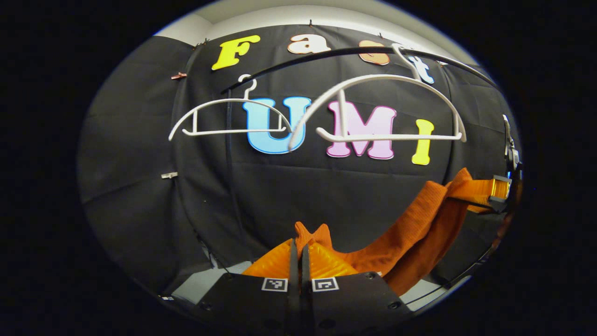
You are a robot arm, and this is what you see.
Report the depth value at the point at [349, 130]. -> 62.9 centimetres
How far is the point at [392, 180] from me, looking through this camera? -> 63.9 centimetres
If I'm looking through this camera, how far away is the point at [351, 171]? -> 64.3 centimetres
